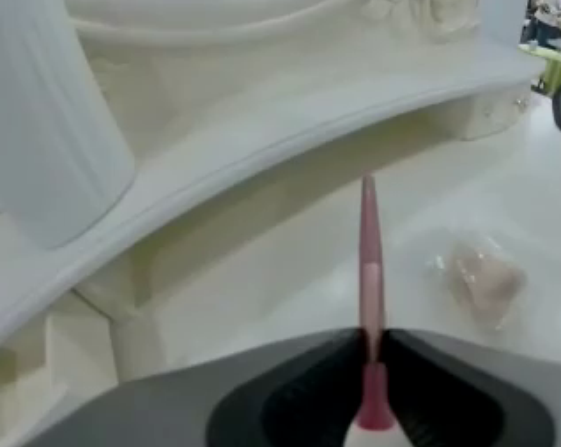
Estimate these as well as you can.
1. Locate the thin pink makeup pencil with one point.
(367, 274)
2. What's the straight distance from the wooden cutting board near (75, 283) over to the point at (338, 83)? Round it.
This image doesn't seem to have a wooden cutting board in it.
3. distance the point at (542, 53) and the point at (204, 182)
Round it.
3.20 m.
